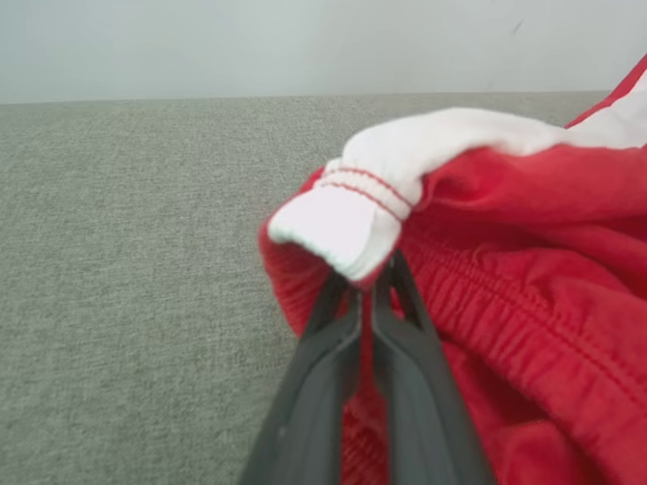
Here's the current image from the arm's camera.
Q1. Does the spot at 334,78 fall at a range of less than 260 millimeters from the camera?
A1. No.

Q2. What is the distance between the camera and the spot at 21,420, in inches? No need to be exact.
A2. 5

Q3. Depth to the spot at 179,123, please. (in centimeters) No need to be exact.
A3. 26

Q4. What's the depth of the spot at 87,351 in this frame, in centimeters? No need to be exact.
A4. 14

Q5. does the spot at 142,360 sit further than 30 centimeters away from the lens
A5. No.

